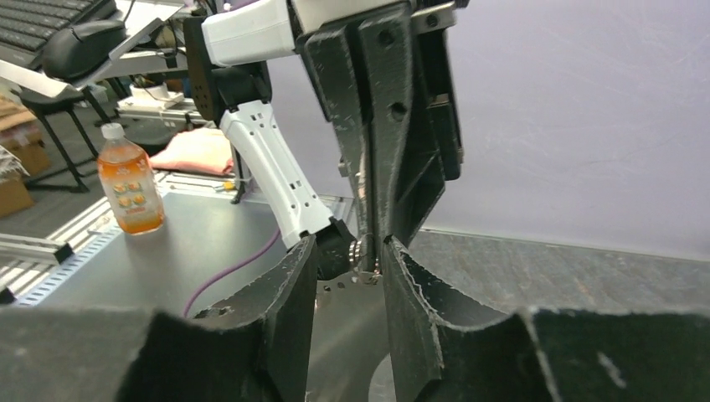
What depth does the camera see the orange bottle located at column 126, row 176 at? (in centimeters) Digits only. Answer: 61.5
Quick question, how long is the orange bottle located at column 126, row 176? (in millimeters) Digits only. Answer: 202
